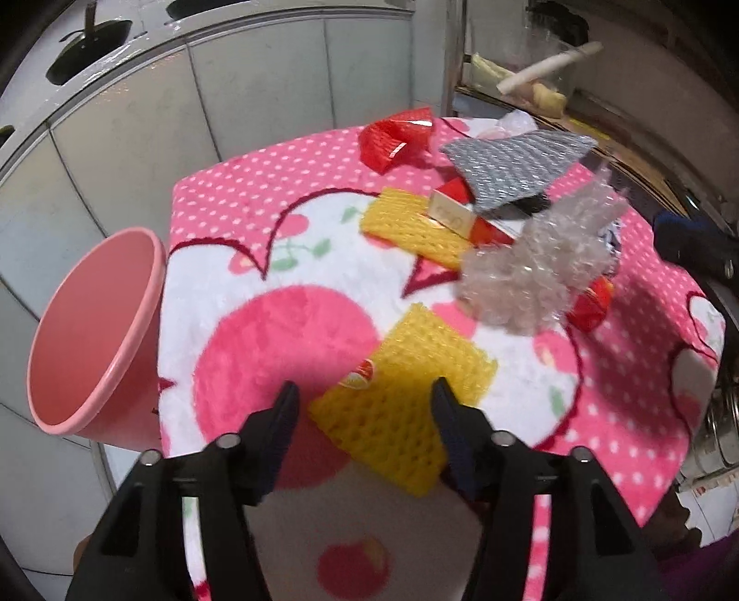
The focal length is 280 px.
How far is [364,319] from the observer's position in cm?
15.5

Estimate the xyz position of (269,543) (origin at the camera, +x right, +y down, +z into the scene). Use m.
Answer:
(-0.043, 0.100, 0.088)

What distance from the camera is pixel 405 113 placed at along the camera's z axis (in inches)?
8.44

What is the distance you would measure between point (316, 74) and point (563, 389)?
36.85 inches

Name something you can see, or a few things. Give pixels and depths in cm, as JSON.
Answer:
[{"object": "pink dotted blanket", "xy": [259, 185], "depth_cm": 23.7}]

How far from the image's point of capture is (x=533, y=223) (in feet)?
0.37

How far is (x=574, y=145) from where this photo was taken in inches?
4.29

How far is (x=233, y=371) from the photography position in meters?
0.14

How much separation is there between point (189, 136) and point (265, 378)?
74.7 centimetres

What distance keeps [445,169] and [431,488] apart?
0.873 ft

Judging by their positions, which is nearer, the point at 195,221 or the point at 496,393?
the point at 496,393

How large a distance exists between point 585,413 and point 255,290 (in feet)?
0.68

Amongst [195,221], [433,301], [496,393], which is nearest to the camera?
[496,393]

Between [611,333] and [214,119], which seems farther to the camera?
[214,119]

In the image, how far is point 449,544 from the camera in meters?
0.09

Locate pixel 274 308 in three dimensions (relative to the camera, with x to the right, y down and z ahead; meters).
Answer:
(-0.054, -0.003, 0.160)

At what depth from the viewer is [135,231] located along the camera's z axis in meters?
0.21

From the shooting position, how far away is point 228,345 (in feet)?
0.47
